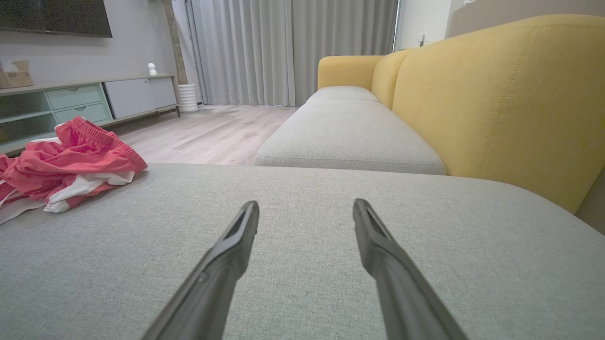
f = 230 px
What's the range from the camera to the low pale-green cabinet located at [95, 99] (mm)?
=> 1863 millimetres
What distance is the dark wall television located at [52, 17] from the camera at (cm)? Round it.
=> 167 centimetres
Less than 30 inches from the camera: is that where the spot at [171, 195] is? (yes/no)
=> yes
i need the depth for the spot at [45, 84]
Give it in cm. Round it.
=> 177 centimetres
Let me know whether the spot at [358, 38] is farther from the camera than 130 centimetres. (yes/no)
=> yes
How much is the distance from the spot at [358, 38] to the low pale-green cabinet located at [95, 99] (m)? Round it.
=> 3.07 metres
